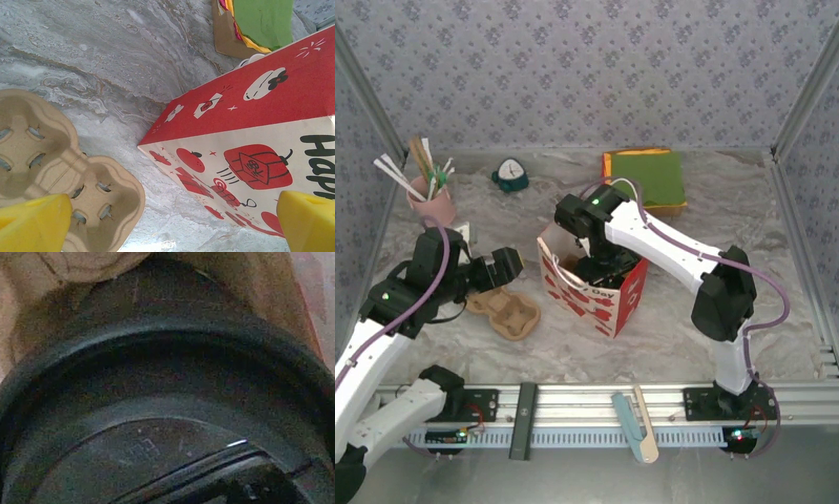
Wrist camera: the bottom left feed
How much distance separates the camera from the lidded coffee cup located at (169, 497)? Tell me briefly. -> About 93 mm from the camera.
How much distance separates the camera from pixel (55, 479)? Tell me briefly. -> About 92 mm from the camera.
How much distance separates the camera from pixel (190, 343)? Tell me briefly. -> About 94 mm from the camera.
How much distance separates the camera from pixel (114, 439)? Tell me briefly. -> About 88 mm from the camera.
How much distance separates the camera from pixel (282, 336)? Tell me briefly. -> About 95 mm from the camera.
